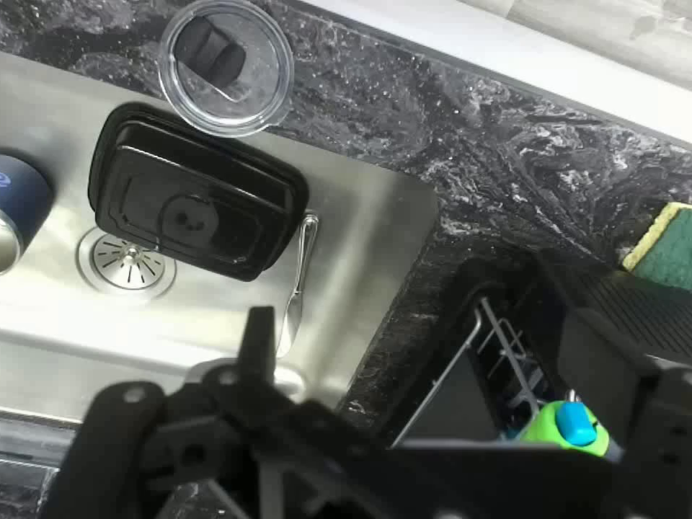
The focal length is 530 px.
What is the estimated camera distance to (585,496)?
86 mm

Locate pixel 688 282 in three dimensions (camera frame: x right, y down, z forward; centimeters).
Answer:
(32.2, 2.2, 51.4)

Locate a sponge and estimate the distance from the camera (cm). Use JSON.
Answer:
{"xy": [691, 249], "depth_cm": 49.5}

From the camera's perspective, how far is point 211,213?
21.46 inches

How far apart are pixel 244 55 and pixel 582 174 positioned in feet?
0.927

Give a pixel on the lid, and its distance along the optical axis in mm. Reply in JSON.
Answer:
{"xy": [227, 68], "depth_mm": 360}

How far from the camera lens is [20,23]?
34.9 cm

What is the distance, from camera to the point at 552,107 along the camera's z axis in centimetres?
39.8

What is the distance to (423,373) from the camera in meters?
0.572

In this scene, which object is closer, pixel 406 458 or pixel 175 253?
pixel 406 458

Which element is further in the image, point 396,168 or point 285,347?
point 285,347

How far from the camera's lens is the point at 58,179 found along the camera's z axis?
1.862ft

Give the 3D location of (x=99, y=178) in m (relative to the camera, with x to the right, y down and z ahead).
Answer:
(-0.264, -0.087, 0.555)

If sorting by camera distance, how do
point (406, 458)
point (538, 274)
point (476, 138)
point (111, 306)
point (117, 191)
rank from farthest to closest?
point (111, 306), point (117, 191), point (538, 274), point (476, 138), point (406, 458)

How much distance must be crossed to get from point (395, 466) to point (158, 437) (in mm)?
49

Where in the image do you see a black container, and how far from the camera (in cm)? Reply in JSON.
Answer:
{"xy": [194, 198], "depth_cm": 53.4}

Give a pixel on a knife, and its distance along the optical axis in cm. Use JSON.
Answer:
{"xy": [294, 303], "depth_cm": 68.7}

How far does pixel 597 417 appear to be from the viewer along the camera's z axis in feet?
0.468

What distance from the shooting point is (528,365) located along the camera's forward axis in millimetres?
441

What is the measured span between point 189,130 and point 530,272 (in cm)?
34.7

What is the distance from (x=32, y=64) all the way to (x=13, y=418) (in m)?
0.459
